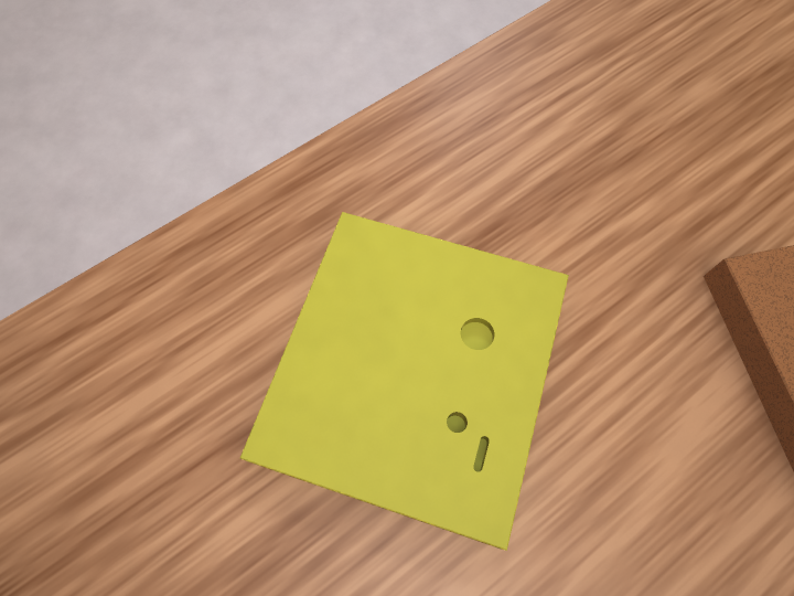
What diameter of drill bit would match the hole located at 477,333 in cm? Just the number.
1.8

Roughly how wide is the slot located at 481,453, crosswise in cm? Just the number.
0.4

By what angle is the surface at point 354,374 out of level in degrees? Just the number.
0

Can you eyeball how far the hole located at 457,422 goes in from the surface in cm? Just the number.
1.0

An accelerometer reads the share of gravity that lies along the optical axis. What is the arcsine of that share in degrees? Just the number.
67

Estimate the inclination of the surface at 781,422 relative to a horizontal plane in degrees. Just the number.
90

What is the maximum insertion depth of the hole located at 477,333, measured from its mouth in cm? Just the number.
0.7

